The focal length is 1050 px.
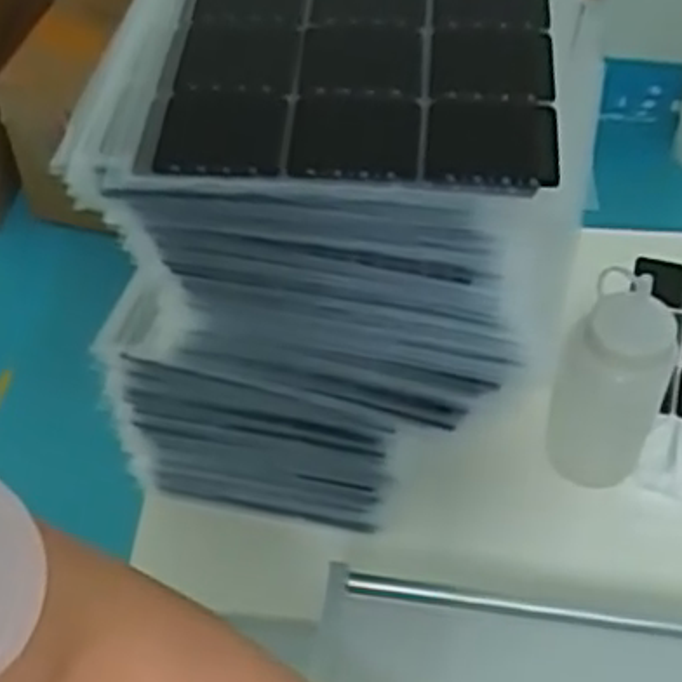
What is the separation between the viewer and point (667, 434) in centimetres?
85.0

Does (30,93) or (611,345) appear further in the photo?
(30,93)

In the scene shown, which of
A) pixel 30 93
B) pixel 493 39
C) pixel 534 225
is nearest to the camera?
pixel 534 225

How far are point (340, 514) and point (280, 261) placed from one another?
0.319m

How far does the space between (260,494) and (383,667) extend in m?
0.227

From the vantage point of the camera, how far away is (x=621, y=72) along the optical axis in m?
1.915

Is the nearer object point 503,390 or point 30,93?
point 503,390

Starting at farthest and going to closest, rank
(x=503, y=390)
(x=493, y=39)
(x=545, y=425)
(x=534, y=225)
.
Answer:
(x=545, y=425) > (x=503, y=390) > (x=493, y=39) > (x=534, y=225)

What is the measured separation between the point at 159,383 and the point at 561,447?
30.9 cm

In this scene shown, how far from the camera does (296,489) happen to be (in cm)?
76.0

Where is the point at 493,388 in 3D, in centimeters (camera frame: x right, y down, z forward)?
(7.9, 2.5, 55.3)

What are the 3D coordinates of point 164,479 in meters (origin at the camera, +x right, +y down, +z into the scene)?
(-0.136, 0.107, 0.802)

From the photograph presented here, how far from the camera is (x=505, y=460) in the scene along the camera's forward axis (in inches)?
31.96

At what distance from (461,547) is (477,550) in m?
0.012

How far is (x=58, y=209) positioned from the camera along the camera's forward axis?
185.9 centimetres

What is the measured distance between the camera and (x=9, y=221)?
1877 mm

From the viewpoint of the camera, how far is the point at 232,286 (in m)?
0.532

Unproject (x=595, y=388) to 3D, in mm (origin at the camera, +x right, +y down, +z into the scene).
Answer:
(174, 33, 727)

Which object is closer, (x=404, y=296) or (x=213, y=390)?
(x=404, y=296)

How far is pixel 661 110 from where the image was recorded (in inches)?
75.19

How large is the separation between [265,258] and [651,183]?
1508mm

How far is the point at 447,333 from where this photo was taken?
516mm

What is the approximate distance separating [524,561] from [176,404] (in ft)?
0.952
